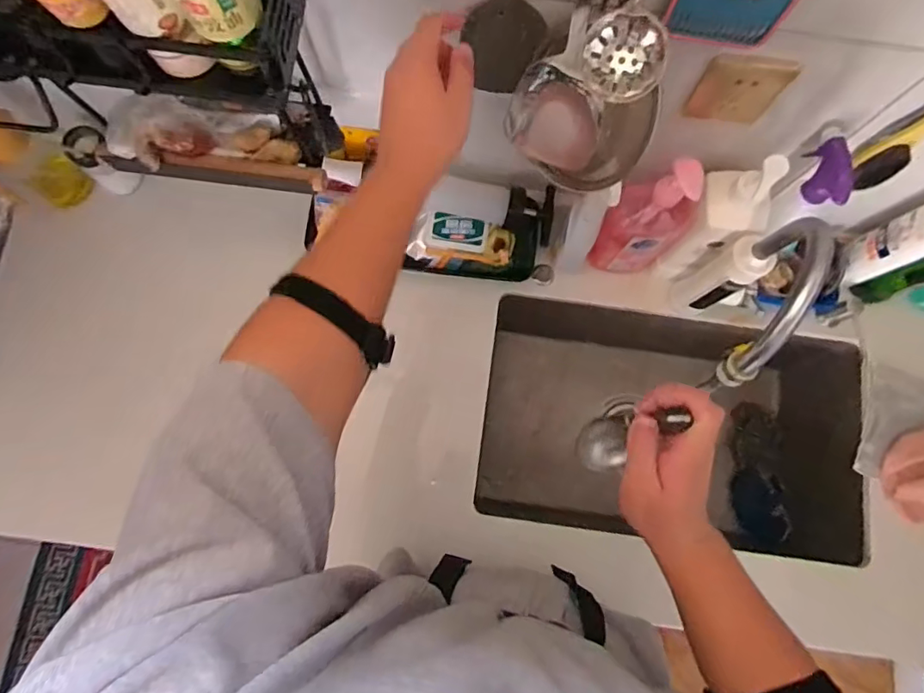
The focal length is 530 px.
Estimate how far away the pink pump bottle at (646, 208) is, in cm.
72.9
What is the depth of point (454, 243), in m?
0.80
